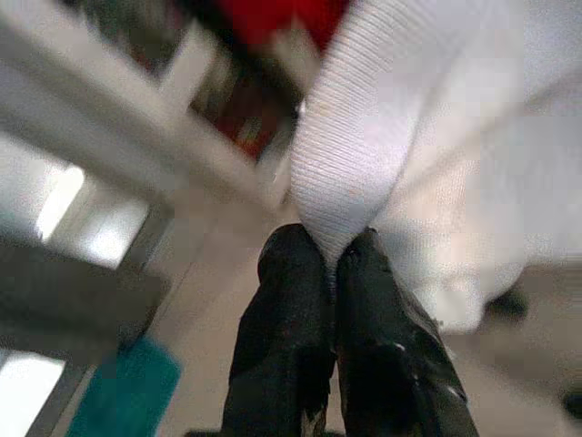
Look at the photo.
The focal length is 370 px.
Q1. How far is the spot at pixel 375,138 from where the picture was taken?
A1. 7.0 cm

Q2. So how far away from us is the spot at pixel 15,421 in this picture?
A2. 106.9 cm

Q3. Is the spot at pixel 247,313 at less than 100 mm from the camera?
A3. Yes

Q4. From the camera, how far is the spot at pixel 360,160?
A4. 7.0 cm

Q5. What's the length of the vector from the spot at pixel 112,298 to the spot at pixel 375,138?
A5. 105.3 cm

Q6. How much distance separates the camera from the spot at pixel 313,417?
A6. 6.1 cm

